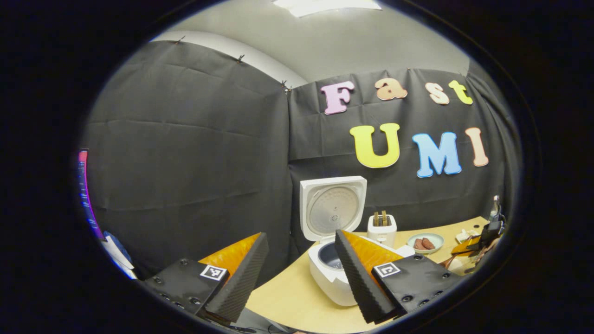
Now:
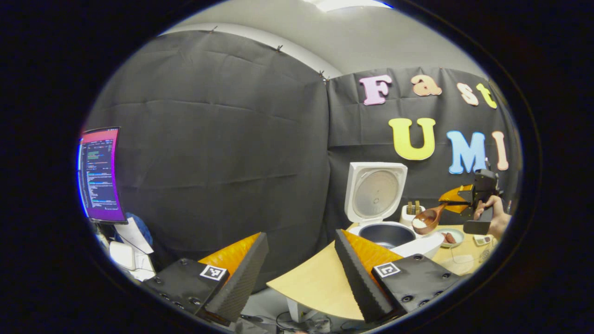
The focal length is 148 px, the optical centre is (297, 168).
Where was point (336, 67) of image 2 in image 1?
[301, 75]
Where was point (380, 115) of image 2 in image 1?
[341, 124]
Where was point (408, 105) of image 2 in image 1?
[370, 111]
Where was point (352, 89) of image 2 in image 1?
[314, 98]
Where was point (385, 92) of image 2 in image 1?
[347, 99]
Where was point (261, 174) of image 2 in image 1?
[218, 194]
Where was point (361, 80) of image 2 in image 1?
[322, 89]
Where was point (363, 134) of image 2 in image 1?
[323, 145]
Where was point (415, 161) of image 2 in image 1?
[379, 169]
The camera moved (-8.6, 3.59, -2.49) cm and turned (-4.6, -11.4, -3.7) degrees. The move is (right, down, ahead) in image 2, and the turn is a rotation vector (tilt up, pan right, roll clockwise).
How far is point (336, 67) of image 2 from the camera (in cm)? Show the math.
Same point in image 1: (301, 75)
Lens distortion: too large to triangulate
Depth by eye ≈ 258.4 cm
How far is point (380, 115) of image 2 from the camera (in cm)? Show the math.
Same point in image 1: (341, 124)
Lens distortion: too large to triangulate
Depth by eye ≈ 96.5 cm
